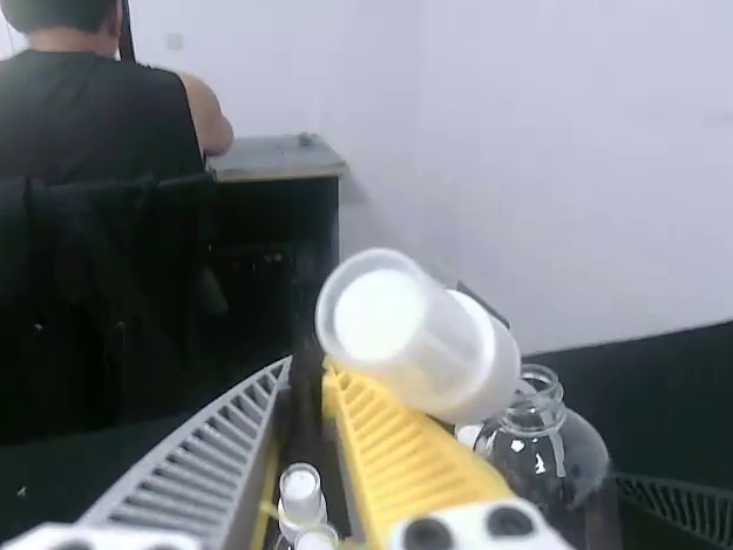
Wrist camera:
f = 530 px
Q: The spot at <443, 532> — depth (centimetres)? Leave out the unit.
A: 7.5
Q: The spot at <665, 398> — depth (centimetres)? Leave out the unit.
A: 54.0
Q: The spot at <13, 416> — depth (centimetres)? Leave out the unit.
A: 63.0
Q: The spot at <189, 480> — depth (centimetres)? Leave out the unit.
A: 8.5
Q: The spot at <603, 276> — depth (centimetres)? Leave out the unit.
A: 102.5
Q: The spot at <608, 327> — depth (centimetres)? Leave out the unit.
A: 103.9
